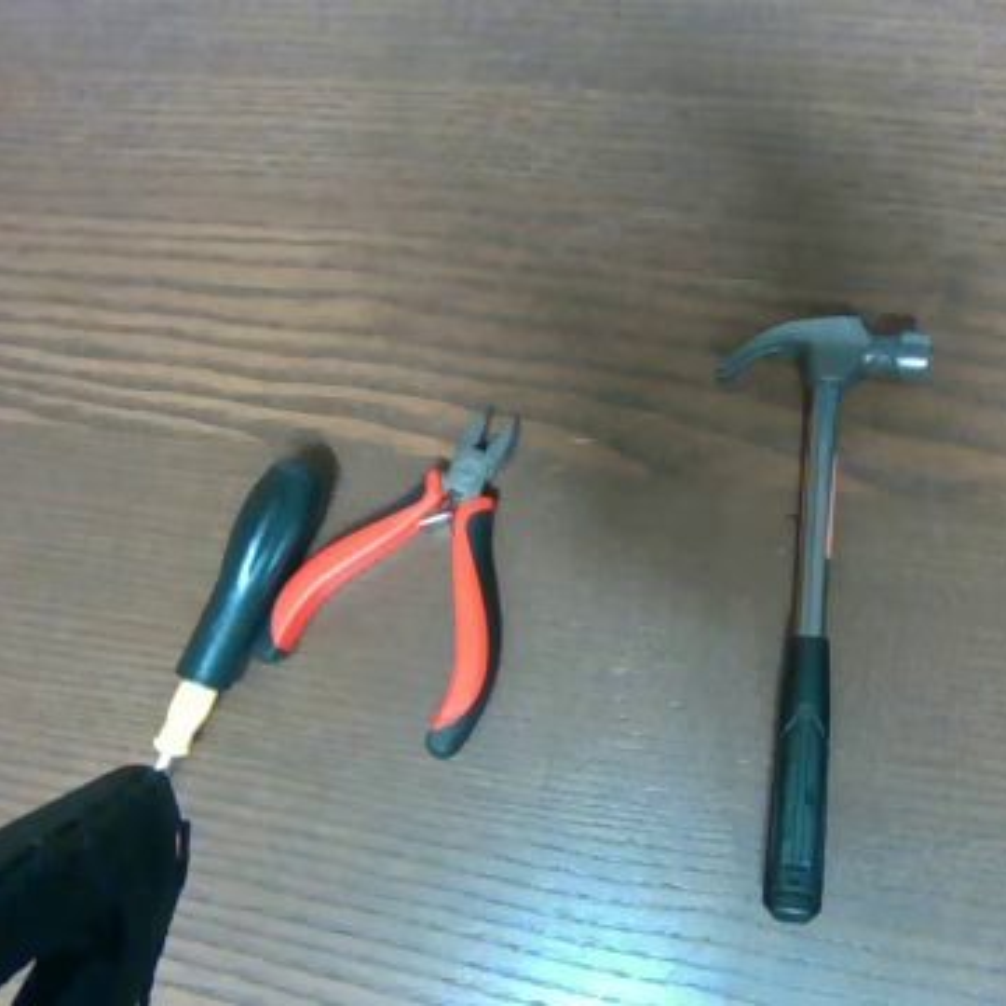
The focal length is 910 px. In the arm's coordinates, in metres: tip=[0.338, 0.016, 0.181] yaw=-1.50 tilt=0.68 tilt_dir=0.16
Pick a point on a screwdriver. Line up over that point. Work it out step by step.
Screwdriver: pixel (275, 529)
Going straight down, the gripper lands at: (669, 750)
Error right in the picture ≈ -0.124 m
Error up in the picture ≈ 0.067 m
Picture right, in the arm's axes = (cos(yaw), sin(yaw)) = (cos(-1.50), sin(-1.50)) = (0.071, -0.997)
Picture up, in the arm's axes = (-sin(yaw), cos(yaw)) = (0.997, 0.071)
Move = error right × picture right + error up × picture up = -0.124 × (0.071, -0.997) + 0.067 × (0.997, 0.071) = (0.058, 0.128) m
Target = tip + move = (0.338, 0.016) + (0.058, 0.128) = (0.396, 0.144) m
Distance to move = √(0.058² + 0.128²) = 0.141 m
Already lined up (within 0.02 m)? 0.141 ≥ 0.02, so no
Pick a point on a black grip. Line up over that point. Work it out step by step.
Black grip: pixel (803, 713)
Going straight down, the gripper lands at: (669, 750)
Error right in the picture ≈ 0.040 m
Error up in the picture ≈ 0.011 m
Picture right, in the arm's axes = (cos(yaw), sin(yaw)) = (cos(-1.50), sin(-1.50)) = (0.071, -0.997)
Picture up, in the arm's axes = (-sin(yaw), cos(yaw)) = (0.997, 0.071)
Move = error right × picture right + error up × picture up = 0.040 × (0.071, -0.997) + 0.011 × (0.997, 0.071) = (0.014, -0.039) m
Target = tip + move = (0.338, 0.016) + (0.014, -0.039) = (0.352, -0.023) m
Distance to move = √(0.014² + (-0.039)²) = 0.041 m
Already lined up (within 0.02 m)? 0.041 ≥ 0.02, so no
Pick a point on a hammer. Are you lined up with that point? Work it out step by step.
Hammer: pixel (839, 350)
Going straight down, the gripper lands at: (669, 750)
Error right in the picture ≈ 0.055 m
Error up in the picture ≈ 0.124 m
Picture right, in the arm's axes = (cos(yaw), sin(yaw)) = (cos(-1.50), sin(-1.50)) = (0.071, -0.997)
Picture up, in the arm's axes = (-sin(yaw), cos(yaw)) = (0.997, 0.071)
Move = error right × picture right + error up × picture up = 0.055 × (0.071, -0.997) + 0.124 × (0.997, 0.071) = (0.128, -0.046) m
Target = tip + move = (0.338, 0.016) + (0.128, -0.046) = (0.466, -0.030) m
Distance to move = √(0.128² + (-0.046)²) = 0.136 m
Lined up (within 0.02 m)? 0.136 ≥ 0.02, so no
